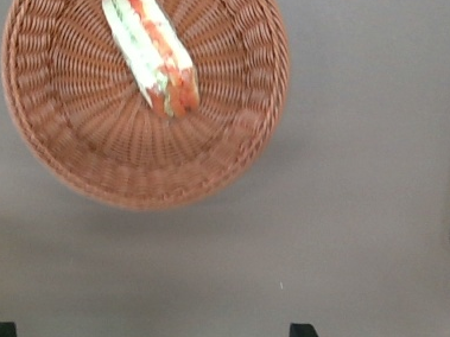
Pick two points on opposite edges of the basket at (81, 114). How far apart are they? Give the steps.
True size ~ 28.8 cm
Opposite edges: (2, 62), (287, 62)
Size in pixels = 287 - 2 = 285 px
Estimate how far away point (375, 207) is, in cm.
57.2
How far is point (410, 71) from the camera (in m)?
0.52
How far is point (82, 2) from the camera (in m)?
0.49
